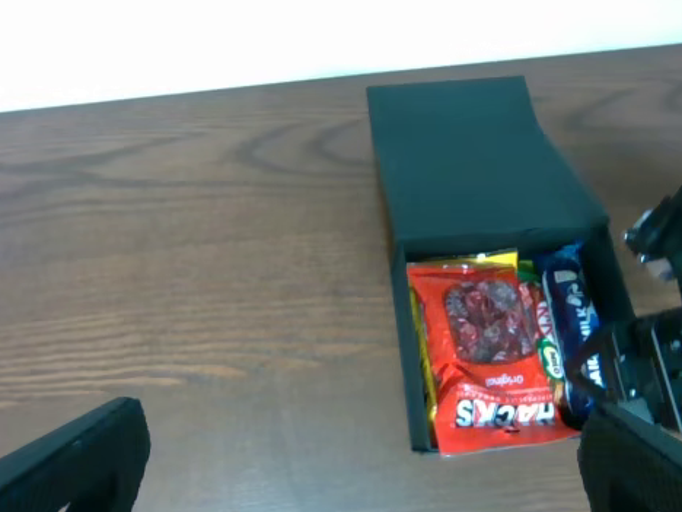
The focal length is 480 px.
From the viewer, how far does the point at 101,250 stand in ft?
1.705

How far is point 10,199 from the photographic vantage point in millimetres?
548

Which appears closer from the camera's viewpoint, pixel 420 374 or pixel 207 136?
pixel 420 374

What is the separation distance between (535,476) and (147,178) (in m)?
0.510

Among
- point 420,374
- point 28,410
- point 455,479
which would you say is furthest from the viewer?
point 28,410

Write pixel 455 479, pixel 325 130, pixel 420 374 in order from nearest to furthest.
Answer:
pixel 420 374 < pixel 455 479 < pixel 325 130

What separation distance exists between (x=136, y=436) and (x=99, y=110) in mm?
599

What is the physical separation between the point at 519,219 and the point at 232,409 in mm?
324

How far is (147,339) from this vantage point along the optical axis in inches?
18.99

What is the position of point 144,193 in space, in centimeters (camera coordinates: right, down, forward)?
(-22.1, -7.1, 54.5)

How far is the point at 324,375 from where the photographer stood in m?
0.463

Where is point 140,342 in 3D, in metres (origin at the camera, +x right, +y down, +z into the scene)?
(-0.200, 0.086, 0.481)

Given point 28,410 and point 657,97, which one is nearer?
point 28,410

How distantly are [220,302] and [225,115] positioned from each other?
0.776 feet

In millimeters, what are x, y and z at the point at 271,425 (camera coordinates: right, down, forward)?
(-65, 159, 448)

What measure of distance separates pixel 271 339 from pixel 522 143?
343 millimetres

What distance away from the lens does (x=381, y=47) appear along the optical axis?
1.892 ft

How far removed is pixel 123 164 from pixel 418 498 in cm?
47.9

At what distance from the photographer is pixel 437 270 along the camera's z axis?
412 millimetres

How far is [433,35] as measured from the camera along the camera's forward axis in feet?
1.872

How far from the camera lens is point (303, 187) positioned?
54.1 centimetres

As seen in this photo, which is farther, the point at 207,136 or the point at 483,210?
the point at 207,136

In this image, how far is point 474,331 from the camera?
388 mm
